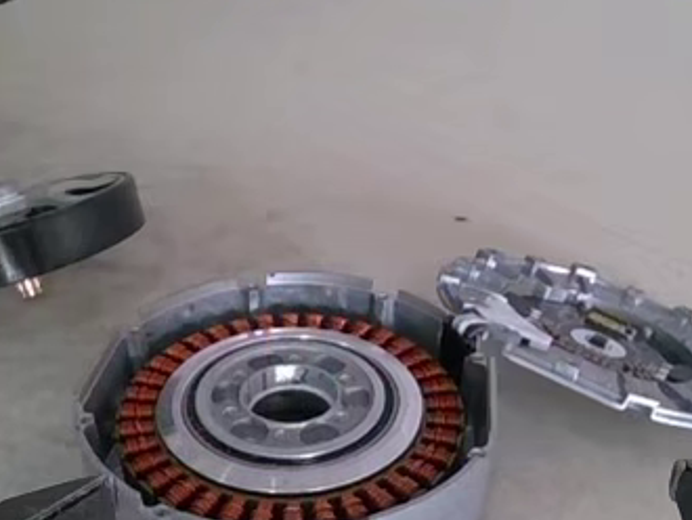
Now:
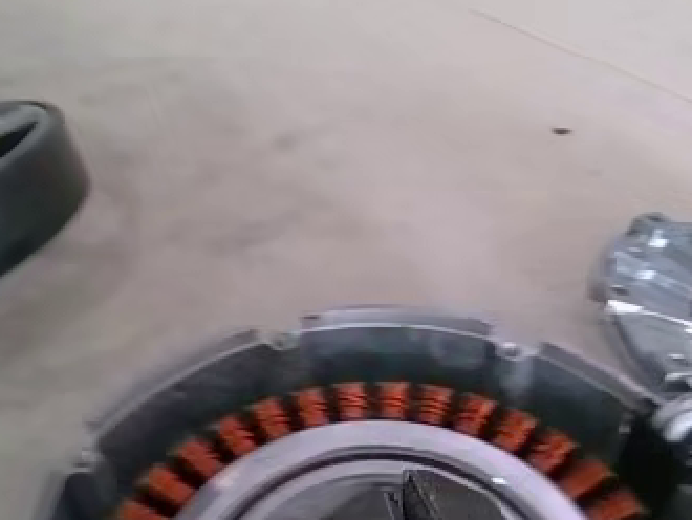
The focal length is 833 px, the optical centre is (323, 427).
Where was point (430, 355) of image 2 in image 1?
[339, 305]
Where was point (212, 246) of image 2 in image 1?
[219, 269]
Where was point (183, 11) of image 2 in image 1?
[214, 139]
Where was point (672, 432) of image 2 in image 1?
[460, 328]
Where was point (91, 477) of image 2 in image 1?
[137, 341]
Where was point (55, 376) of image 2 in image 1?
[112, 329]
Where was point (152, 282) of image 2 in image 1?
[178, 285]
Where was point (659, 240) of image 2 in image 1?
[492, 262]
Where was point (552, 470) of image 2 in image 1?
[398, 354]
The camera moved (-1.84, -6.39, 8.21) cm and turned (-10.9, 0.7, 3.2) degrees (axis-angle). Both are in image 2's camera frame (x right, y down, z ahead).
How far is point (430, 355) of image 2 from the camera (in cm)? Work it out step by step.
In image 1: (339, 305)
Lens distortion: small
Corrected for the turn = (339, 305) rotated by (10.9, -0.7, -3.2) degrees = (318, 136)
Disparity in y = 136 − 355 = -219 px
Pixels from centre = 136 − 427 = -291 px
Depth = (focal length × move down − pixels from centre × move ahead) ÷ disparity = (833 × (-6.39) − (-291) × 8.21) ÷ (-219) = (-5322.87 − (-2389.11)) ÷ (-219) = -2933.76 ÷ (-219) = 13.4 cm
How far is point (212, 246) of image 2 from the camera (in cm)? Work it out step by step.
In image 1: (219, 269)
Lens distortion: small
Corrected for the turn = (219, 269) rotated by (10.9, -0.7, -3.2) degrees = (189, 103)
Disparity in y = 103 − 246 = -143 px
Pixels from centre = 103 − 427 = -324 px
Depth = (focal length × move down − pixels from centre × move ahead) ÷ disparity = (833 × (-6.39) − (-324) × 8.21) ÷ (-143) = (-5322.87 − (-2660.04)) ÷ (-143) = -2662.83 ÷ (-143) = 18.6 cm
